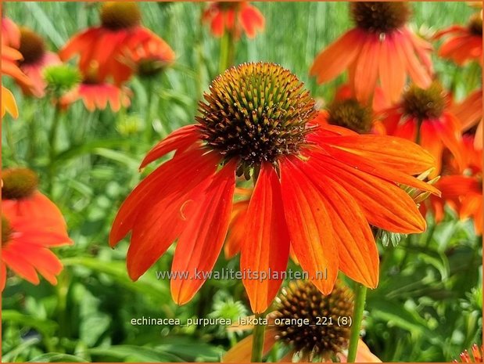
<question>Longest visible extent of the orange petal @ (265, 241)? Use millimeters.</question>
<answer>That's around 39 millimetres.</answer>
<question>How wide does the orange coneflower @ (283, 196) measure? Use millimeters.</question>
<answer>My estimate is 85 millimetres.</answer>
<question>How wide is the orange petal @ (265, 241) from the gripper's point of view? Use millimeters.</question>
<answer>It measures about 12 millimetres.</answer>
<question>Need depth of the orange coneflower @ (283, 196) from the camera. Use millimeters.</question>
<answer>Looks like 245 millimetres.</answer>
<question>Between the flower stem @ (258, 340) and the orange coneflower @ (283, 196), what's the distance? Use millimeters.</question>
<answer>I'd say 40 millimetres.</answer>
